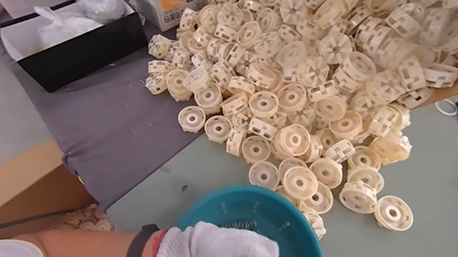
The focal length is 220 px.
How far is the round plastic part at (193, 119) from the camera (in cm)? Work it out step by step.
Edges: (177, 119), (205, 119)
Physical size ~ 7.3 cm
Apparent size = 205 - 177 = 28 px
Distance = focal length * physical size / apparent size = 220 * 7.3 / 28 = 57.4 cm
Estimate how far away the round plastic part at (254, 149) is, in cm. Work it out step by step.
Edges: (241, 149), (270, 149)
Physical size ~ 7.1 cm
Apparent size = 270 - 241 = 29 px
Distance = focal length * physical size / apparent size = 220 * 7.1 / 29 = 53.9 cm
